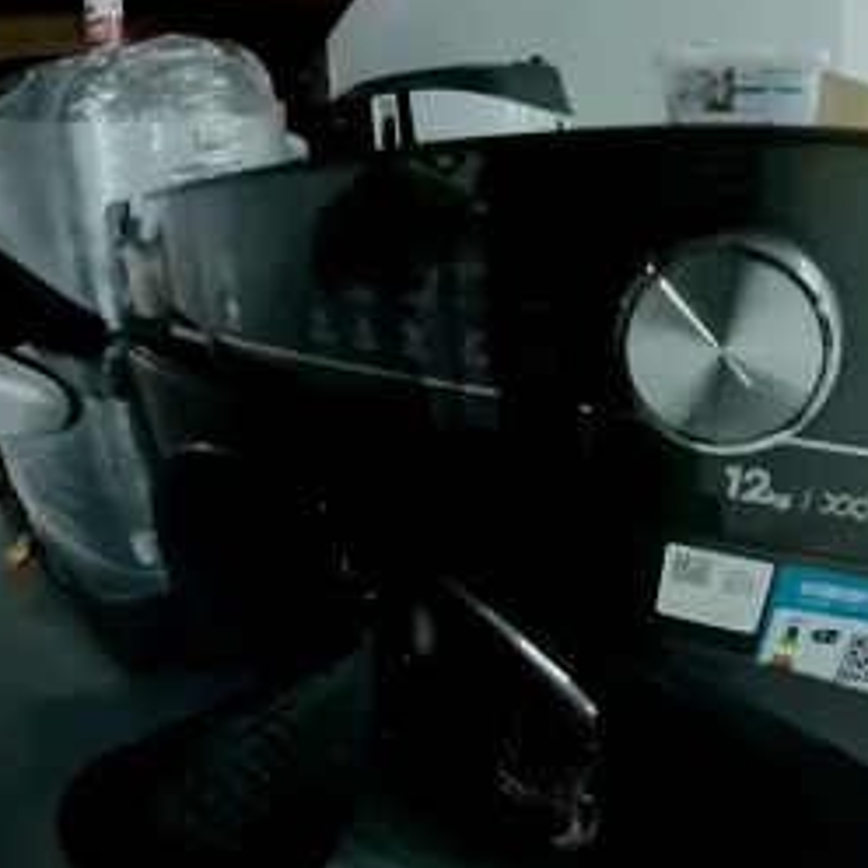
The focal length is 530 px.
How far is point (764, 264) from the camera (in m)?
0.134
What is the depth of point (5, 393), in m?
0.153
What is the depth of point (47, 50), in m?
1.085
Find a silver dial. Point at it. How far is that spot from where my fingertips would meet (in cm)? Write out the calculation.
Where the fingertips would meet: pixel (441, 630), depth: about 10.7 cm
Silver dial: pixel (729, 344), depth: about 14.2 cm
Forward = object depth - fingertip depth = 14.2 - 10.7 = 3.5 cm
Right of the fingertips: about 8.0 cm
Down from the fingertips: about -6.4 cm
Distance = sqrt(forward^2 + right^2 + down^2) = sqrt(3.5^2 + 8.0^2 + (-6.4)^2) = 10.8 cm
